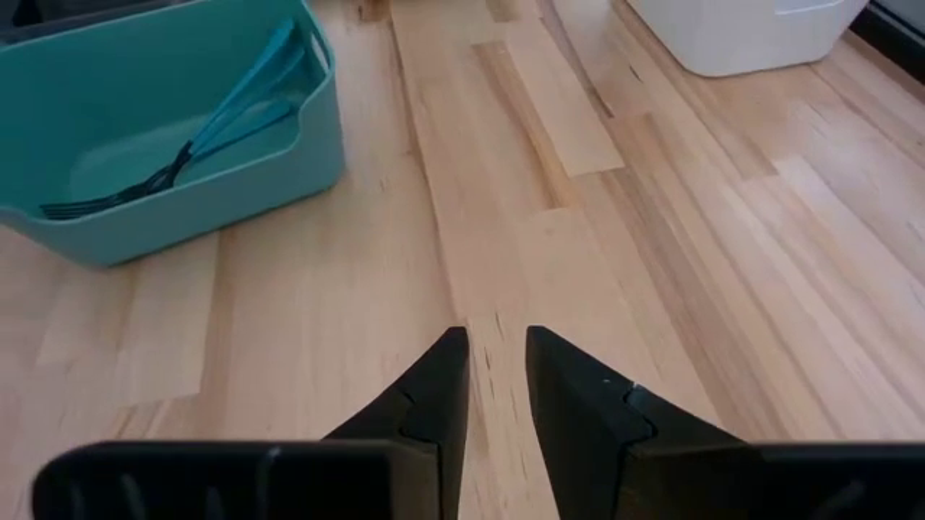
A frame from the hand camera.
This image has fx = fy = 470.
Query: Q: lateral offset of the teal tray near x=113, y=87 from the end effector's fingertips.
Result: left: 9.8 inches
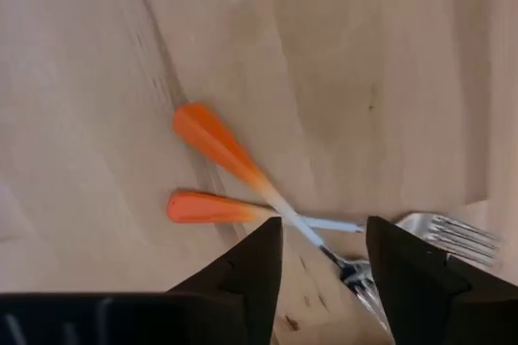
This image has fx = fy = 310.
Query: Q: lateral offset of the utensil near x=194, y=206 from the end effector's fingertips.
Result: left: 2.5 inches
